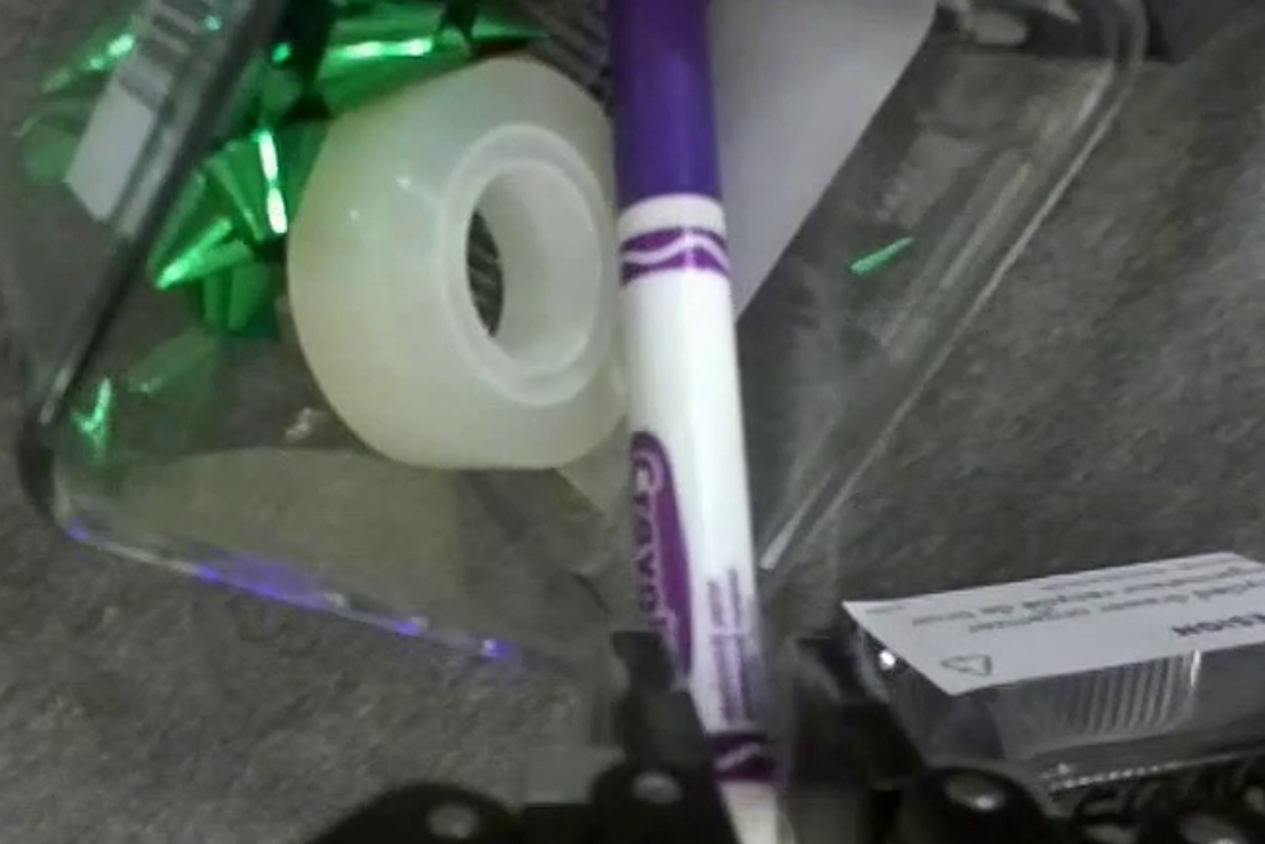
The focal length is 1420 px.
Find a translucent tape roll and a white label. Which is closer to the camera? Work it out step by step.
Translucent tape roll: at (458, 392), depth ≈ 19.3 cm
White label: at (1054, 625), depth ≈ 24.1 cm
Comparison: 19.3 < 24.1
Closer to the camera: translucent tape roll
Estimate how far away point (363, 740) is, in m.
0.263
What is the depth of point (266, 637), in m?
0.251
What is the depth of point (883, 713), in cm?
14.5
